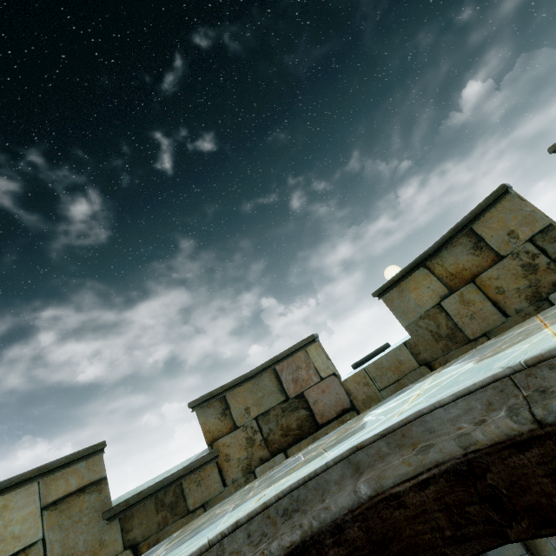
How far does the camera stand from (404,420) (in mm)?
1733

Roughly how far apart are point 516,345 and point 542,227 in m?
1.88

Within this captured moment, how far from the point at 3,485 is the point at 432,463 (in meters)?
4.51

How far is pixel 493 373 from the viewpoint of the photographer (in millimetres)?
1489

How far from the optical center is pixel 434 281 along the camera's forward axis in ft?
13.4

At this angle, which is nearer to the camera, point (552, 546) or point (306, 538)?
point (306, 538)

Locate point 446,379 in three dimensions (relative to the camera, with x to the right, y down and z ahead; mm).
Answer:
(1617, 968, 2660)

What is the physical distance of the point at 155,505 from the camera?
3717 mm

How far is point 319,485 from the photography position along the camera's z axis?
180cm

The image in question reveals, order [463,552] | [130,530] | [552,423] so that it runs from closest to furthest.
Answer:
[552,423], [463,552], [130,530]

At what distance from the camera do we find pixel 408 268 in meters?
4.27

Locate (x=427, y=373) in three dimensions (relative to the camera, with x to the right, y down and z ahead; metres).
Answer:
(2.19, 1.40, 4.06)

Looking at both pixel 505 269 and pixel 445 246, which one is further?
pixel 445 246

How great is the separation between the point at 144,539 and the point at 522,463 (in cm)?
429

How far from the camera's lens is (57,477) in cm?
348

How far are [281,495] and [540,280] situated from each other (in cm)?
368

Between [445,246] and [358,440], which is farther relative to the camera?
[445,246]

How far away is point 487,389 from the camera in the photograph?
4.93 ft

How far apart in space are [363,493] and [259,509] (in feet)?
2.15

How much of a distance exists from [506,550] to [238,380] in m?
3.95

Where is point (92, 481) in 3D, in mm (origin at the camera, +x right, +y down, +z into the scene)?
(-2409, 2646, 3611)

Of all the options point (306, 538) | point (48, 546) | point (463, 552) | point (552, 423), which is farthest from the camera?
point (48, 546)

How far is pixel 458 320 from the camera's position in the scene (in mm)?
3891
